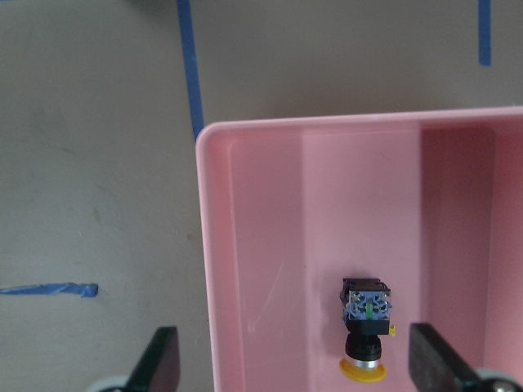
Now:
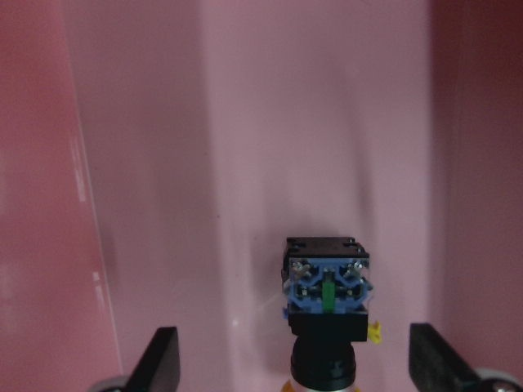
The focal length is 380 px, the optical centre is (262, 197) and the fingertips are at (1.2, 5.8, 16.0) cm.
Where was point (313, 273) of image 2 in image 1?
[361, 299]
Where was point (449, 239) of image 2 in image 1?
[432, 278]
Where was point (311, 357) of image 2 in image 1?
[359, 343]
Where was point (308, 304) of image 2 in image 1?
[358, 315]
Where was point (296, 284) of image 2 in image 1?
[352, 304]
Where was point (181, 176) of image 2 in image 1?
[286, 244]
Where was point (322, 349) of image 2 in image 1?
[365, 338]
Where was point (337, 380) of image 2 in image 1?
[373, 355]
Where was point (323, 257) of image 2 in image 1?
[366, 291]
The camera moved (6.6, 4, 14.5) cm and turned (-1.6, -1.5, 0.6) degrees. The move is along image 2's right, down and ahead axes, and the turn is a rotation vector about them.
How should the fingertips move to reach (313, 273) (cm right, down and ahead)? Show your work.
In image 1: (361, 299)
Lens distortion: small
Corrected for the turn = (361, 299) rotated by (1.6, 1.5, -0.6) degrees = (372, 287)
Disparity in x = 372 - 313 = 59 px
Pixels from centre = 372 - 262 = 110 px
Depth = (focal length × move right - pixels from centre × move ahead) / disparity = (380 × 6.6 - 110 × 14.5) / 59 = (2508 - 1595) / 59 = 913 / 59 = 15.5 cm
Right of the camera = (x - centre x) × depth / focal length = (313 - 262) × 15.5 / 380 = 2.1 cm
Down from the camera = (y - centre y) × depth / focal length = (273 - 197) × 15.5 / 380 = 3.1 cm
Offset = (right, down, depth) - fingertips = (2.1, 3.1, 15.5) - (1.2, 5.8, 16.0) = (0.9, -2.7, -0.5) cm
Would the fingertips close on that exact spot? no
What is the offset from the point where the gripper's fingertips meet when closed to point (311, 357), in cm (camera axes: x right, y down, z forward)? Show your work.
In image 1: (359, 343)
Lens distortion: small
Corrected for the turn = (359, 343) rotated by (1.6, 1.5, -0.6) degrees = (370, 331)
Disparity in x = 370 - 311 = 59 px
Pixels from centre = 370 - 262 = 108 px
Depth = (focal length × move right - pixels from centre × move ahead) / disparity = (380 × 6.6 - 108 × 14.5) / 59 = (2508 - 1566) / 59 = 942 / 59 = 16.0 cm
Right of the camera = (x - centre x) × depth / focal length = (311 - 262) × 16.0 / 380 = 2.1 cm
Down from the camera = (y - centre y) × depth / focal length = (357 - 197) × 16.0 / 380 = 6.7 cm
Offset = (right, down, depth) - fingertips = (2.1, 6.7, 16.0) - (1.2, 5.8, 16.0) = (0.9, 0.9, 0.0) cm
Would the fingertips close on that exact spot? yes
